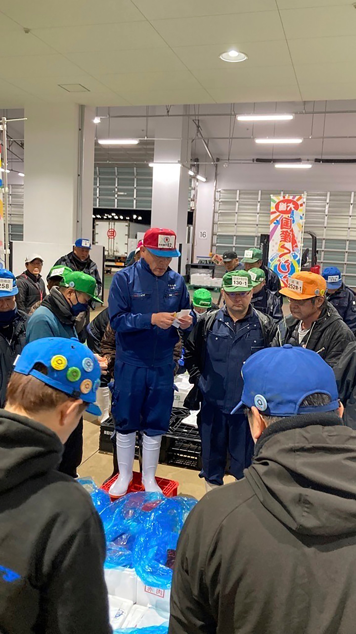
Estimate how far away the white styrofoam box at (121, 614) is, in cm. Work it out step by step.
Opposite edges: (113, 595), (113, 630)
Actual size ≈ 15.9 cm
Size in pixels = 630 - 595 = 35 px
Focal length ≈ 440 px
Distance from the camera = focal length × actual size / size in pixels = 440 × 15.9 / 35 = 199.9 cm
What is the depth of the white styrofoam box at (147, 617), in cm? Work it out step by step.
Opposite edges: (124, 620), (168, 620)
Actual size ≈ 19.7 cm
Size in pixels = 168 - 124 = 44 px
Distance from the camera = focal length × actual size / size in pixels = 440 × 19.7 / 44 = 197.0 cm
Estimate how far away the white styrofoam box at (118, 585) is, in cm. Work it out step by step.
Opposite edges: (120, 567), (120, 598)
Actual size ≈ 14.6 cm
Size in pixels = 598 - 567 = 31 px
Distance from the camera = focal length × actual size / size in pixels = 440 × 14.6 / 31 = 207.2 cm
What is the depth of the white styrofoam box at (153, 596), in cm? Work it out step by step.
Opposite edges: (136, 575), (167, 616)
Actual size ≈ 23.9 cm
Size in pixels = √((167 - 136)² + (616 - 575)²) = 51 px
Distance from the camera = focal length × actual size / size in pixels = 440 × 23.9 / 51 = 206.2 cm
